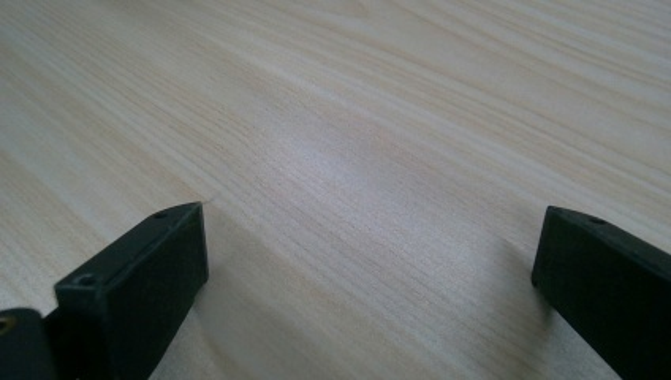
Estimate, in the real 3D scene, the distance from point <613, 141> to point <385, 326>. about 4.1 inches
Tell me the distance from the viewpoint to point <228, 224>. about 4.2 inches
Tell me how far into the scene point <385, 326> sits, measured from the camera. about 3.7 inches
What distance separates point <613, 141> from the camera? about 4.7 inches
